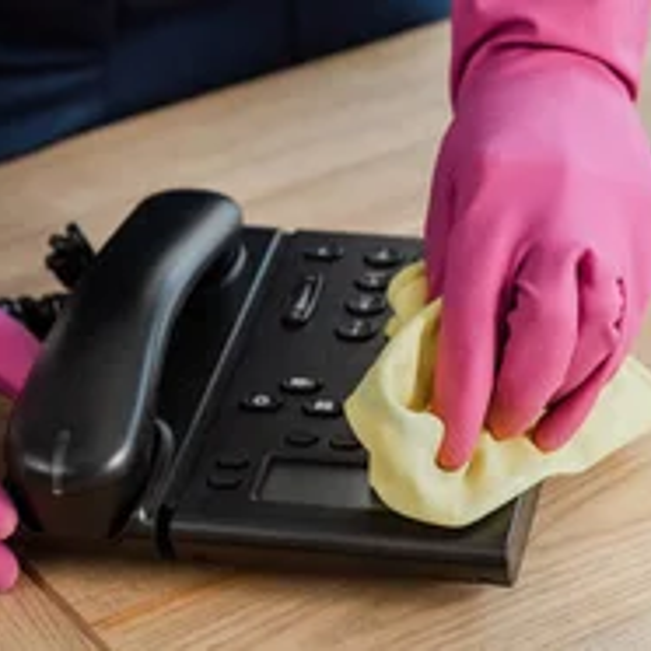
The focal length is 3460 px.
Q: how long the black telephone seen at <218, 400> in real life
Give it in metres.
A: 0.206 m
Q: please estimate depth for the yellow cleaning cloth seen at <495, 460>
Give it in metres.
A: 1.204 m
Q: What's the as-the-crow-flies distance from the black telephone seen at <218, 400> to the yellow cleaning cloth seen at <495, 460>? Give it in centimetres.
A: 12.5 cm
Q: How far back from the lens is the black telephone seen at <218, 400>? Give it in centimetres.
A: 127.3 cm
